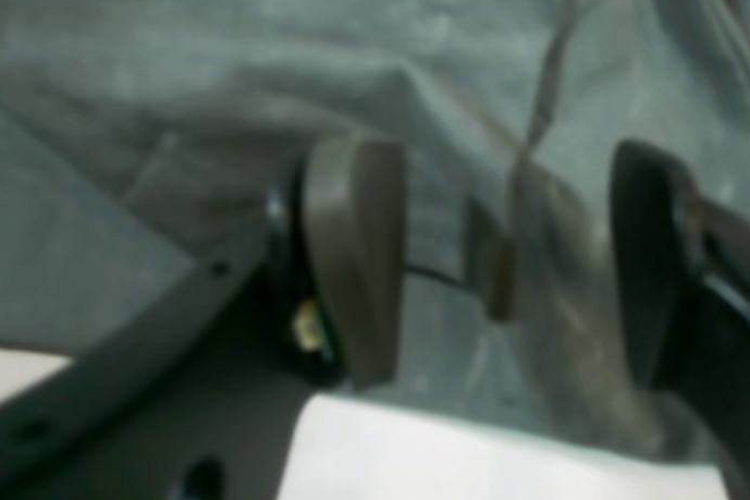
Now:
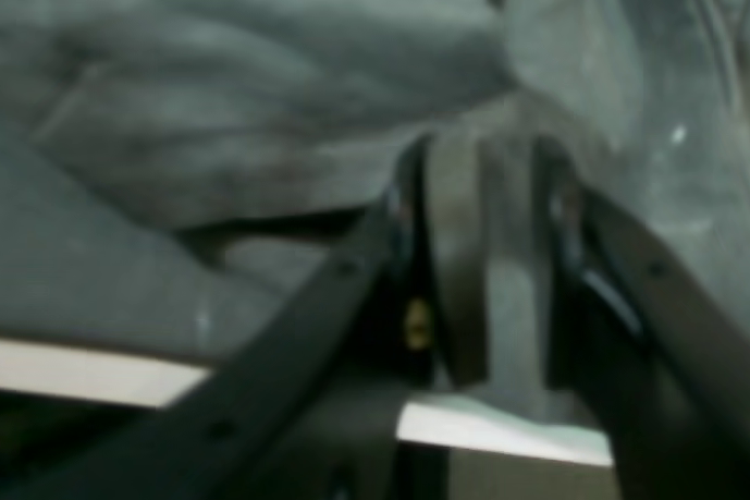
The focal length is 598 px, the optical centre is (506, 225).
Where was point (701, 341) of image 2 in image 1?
on the gripper
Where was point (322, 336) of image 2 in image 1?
on the gripper
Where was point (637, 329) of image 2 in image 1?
on the gripper
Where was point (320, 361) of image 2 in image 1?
on the gripper
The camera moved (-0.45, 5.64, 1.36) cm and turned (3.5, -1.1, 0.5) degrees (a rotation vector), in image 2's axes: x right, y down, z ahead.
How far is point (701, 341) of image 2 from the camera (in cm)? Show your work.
Match in image 1: it moves with the camera, so can't triangulate
Estimated depth: about 6.9 cm
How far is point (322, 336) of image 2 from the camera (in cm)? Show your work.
Match in image 1: it moves with the camera, so can't triangulate
Estimated depth: about 7.1 cm
